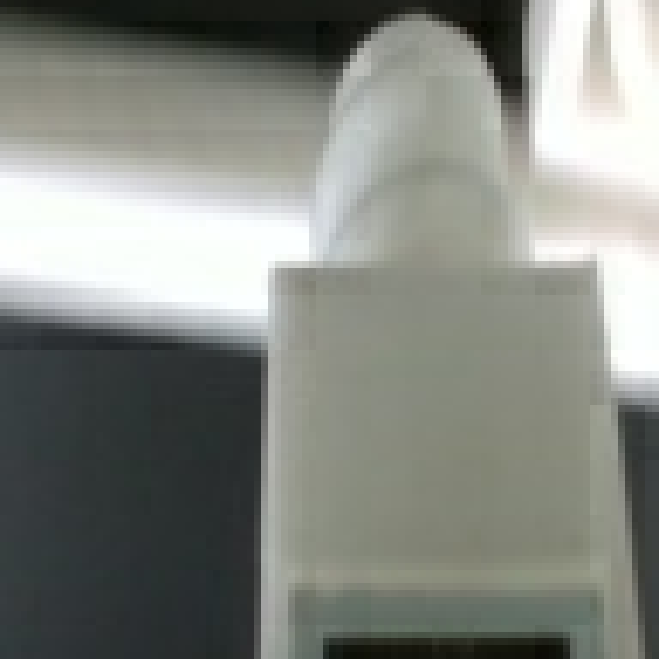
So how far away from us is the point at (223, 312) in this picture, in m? Somewhere near 0.229 m.
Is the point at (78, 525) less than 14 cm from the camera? no
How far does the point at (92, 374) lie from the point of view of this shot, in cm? That's 28.2 cm.
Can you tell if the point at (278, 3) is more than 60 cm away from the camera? no
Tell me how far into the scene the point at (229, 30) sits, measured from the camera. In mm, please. Its depth is about 241 mm.
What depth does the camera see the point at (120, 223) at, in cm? I'd estimate 22.3 cm.
